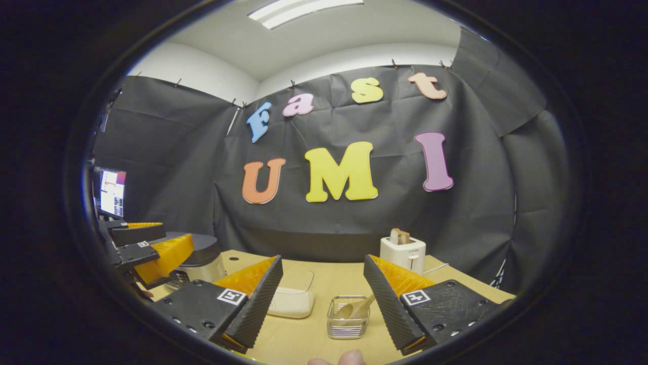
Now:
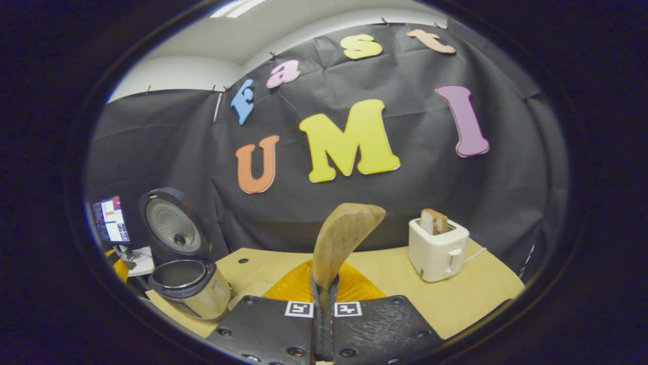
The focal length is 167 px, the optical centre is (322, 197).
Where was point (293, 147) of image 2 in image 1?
[297, 171]
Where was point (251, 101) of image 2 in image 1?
[266, 123]
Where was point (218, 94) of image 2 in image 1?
[236, 108]
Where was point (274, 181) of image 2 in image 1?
[275, 196]
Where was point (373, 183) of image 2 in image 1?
[356, 207]
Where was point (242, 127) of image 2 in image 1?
[253, 145]
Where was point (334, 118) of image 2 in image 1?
[333, 153]
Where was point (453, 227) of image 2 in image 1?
[414, 241]
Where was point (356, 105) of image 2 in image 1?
[351, 145]
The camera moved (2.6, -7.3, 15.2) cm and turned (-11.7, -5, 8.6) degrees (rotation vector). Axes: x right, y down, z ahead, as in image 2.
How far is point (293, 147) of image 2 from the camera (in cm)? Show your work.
Match in image 1: (297, 171)
Lens distortion: too large to triangulate
Depth by eye ≈ 70.4 cm
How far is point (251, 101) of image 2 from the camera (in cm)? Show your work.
Match in image 1: (266, 123)
Lens distortion: too large to triangulate
Depth by eye ≈ 80.5 cm
